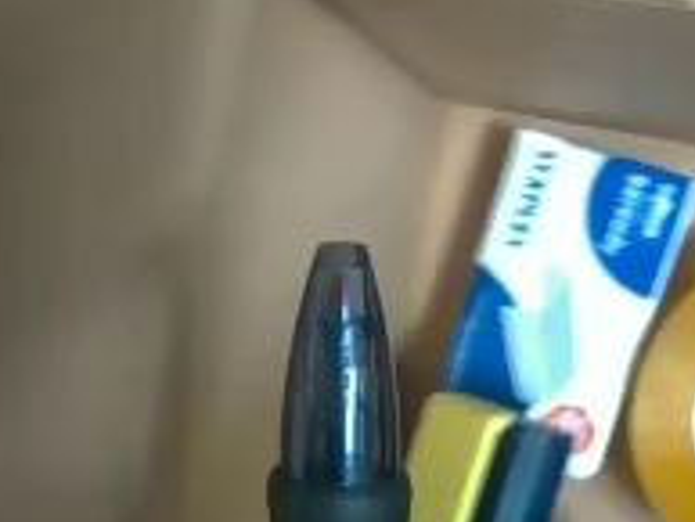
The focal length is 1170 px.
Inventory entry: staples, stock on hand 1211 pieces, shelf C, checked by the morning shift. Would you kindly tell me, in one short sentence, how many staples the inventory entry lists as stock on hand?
The entry lists 1211 pieces in stock.
Out of the point at (455, 131) and the dark pen at pixel (340, 513), which one is the farther away? Use a full sentence.
Of the point at (455, 131) and the dark pen at pixel (340, 513), the camera is farther from the point at (455, 131).
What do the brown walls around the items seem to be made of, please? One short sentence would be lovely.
They seem to be made of cardboard.
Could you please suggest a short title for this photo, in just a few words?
Stationery Inside a Box
How much greater is the camera distance to the point at (444, 365) than to the point at (358, 419)? Use a full sentence.
Seen from the camera, the point at (444, 365) lies further off than the point at (358, 419) by about 109 millimetres.
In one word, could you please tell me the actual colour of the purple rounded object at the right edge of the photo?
Yellow
